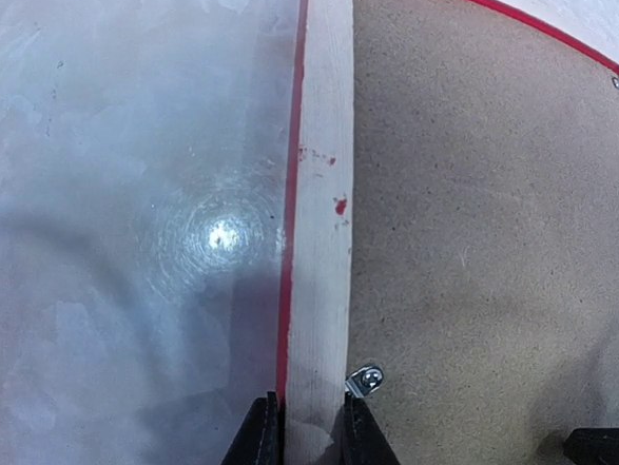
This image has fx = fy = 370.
- From where the camera sits, does pixel (90,116) lie nearer than pixel (547,13)? (Y/N)
- Y
- What distance separates pixel (304,333) from the camera? Use inches. A rough figure will do. Reply in plain English.
- I'd estimate 4 inches.
- Compute the depth of pixel (158,392) in camera coordinates. Use inches. A rough figure will do. Reply in plain English.
- Roughly 4 inches from the viewpoint.
- Of pixel (327,22) and pixel (103,459), which one is farther from the camera? Reply in plain English.
- Pixel (327,22) lies farther out.
- how far away is pixel (21,385) from the camera in this shot
Use inches. A rough figure will do. Reply in plain English.
- It's about 3 inches away.
